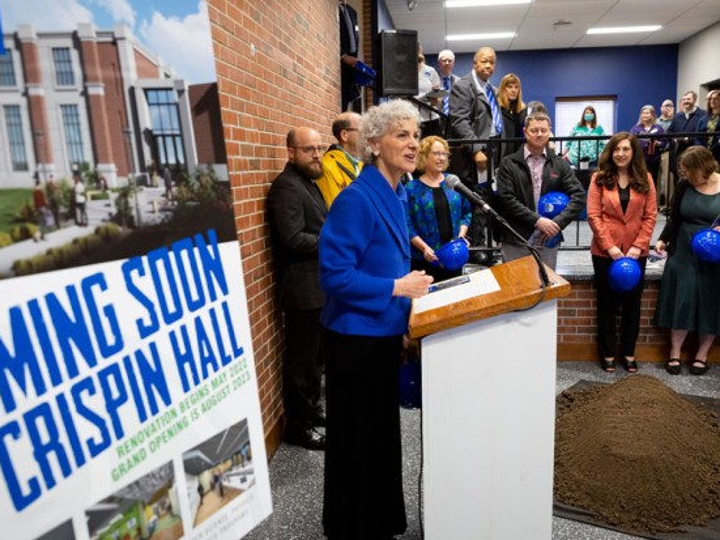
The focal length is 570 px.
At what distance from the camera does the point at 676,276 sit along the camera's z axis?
3.85 metres

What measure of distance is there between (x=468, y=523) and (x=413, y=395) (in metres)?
0.43

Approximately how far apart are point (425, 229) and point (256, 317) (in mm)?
1364

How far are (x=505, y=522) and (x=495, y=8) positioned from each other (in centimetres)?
896

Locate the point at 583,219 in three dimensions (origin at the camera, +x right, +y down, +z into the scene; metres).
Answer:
(3.57, -0.82, 9.28)

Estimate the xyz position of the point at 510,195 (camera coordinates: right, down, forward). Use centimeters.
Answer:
(96, -48, 368)

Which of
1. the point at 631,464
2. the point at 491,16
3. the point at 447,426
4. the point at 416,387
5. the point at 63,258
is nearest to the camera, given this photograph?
the point at 63,258

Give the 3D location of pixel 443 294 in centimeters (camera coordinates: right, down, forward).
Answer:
(26, 8, 178)

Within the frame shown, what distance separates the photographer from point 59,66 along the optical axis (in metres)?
1.10

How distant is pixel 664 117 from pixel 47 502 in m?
10.1

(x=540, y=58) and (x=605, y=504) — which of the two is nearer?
(x=605, y=504)

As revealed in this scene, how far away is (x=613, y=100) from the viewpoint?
41.6ft

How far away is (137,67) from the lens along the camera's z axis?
131 cm

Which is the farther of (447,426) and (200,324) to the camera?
(447,426)

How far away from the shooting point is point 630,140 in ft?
12.1

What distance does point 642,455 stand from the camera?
2.43 m

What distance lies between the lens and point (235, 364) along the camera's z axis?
155 cm

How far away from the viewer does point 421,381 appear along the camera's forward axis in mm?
1821

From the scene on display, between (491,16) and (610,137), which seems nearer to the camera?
(610,137)

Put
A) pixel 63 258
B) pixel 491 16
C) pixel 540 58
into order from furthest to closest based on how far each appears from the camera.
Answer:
1. pixel 540 58
2. pixel 491 16
3. pixel 63 258

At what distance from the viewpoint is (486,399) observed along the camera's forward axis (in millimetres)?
1661

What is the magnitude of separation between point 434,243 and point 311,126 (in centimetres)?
125

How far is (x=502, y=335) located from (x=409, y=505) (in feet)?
3.61
